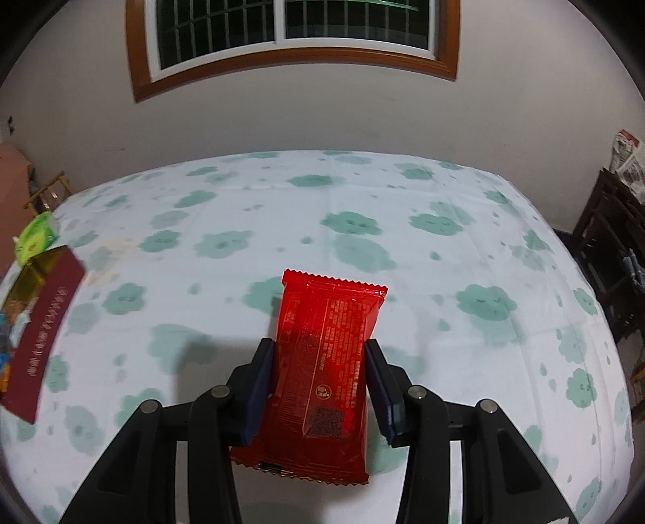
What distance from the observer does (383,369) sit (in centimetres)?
8.8

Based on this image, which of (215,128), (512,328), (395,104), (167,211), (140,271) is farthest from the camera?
(215,128)

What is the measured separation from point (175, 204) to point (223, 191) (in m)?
0.08

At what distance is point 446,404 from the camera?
65mm

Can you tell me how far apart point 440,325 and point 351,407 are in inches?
4.84

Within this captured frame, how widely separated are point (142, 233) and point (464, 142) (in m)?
1.28

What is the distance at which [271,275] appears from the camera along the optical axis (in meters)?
0.22

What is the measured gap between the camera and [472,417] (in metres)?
0.06

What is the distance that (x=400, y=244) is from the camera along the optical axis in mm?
246

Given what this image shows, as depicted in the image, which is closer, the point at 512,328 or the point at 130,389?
the point at 130,389

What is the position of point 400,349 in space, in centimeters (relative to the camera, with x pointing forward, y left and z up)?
(16.9, -6.1, -5.2)

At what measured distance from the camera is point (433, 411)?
62 mm

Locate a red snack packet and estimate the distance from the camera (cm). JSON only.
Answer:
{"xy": [326, 362], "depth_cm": 10.5}

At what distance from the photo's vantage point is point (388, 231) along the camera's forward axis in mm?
261

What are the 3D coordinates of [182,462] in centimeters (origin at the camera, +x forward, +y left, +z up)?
(11.1, 8.9, -12.2)

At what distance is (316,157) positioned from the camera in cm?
41.2

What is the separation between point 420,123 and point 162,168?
1.03m

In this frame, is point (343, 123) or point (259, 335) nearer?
point (259, 335)
